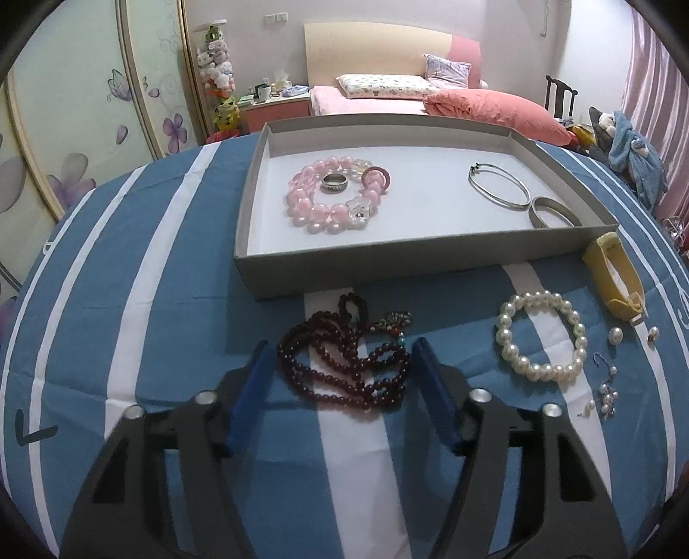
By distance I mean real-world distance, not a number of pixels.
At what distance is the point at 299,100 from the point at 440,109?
92.2 centimetres

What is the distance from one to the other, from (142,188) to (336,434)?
34.2cm

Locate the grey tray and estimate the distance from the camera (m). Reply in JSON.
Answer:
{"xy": [366, 271], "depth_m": 0.137}

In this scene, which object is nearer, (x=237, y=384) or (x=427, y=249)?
(x=237, y=384)

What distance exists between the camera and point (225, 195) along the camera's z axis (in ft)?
0.70

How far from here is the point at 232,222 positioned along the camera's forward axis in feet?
0.61

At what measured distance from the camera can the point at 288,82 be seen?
1.51 meters

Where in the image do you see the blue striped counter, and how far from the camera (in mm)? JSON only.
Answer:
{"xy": [172, 344], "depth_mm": 125}

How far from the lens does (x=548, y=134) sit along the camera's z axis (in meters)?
0.87

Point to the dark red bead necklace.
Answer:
(345, 361)

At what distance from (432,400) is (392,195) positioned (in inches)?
6.36

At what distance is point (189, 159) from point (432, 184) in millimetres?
297

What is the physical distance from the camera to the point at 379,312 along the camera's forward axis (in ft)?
0.45

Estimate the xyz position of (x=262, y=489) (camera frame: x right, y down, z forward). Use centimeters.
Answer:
(-3.5, 8.9, 8.3)

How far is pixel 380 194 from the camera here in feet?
0.64

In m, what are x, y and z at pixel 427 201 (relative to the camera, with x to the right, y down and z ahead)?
(0.067, -0.063, 0.198)

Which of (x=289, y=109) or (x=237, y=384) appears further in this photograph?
(x=289, y=109)

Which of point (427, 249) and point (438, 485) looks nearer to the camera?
point (438, 485)

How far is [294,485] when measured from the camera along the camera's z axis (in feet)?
0.28

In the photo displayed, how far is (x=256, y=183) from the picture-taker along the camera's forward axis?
0.18m
